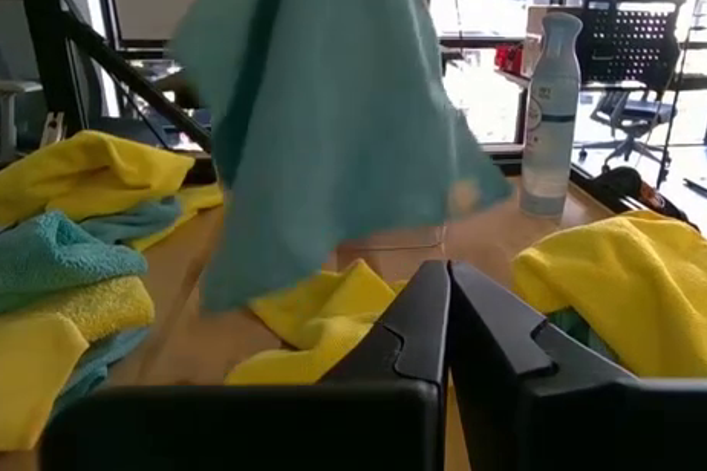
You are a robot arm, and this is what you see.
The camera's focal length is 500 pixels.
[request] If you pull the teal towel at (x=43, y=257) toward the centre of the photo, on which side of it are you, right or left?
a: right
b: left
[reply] a
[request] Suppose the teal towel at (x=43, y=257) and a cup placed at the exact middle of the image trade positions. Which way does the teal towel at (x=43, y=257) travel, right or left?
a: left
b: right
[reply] b
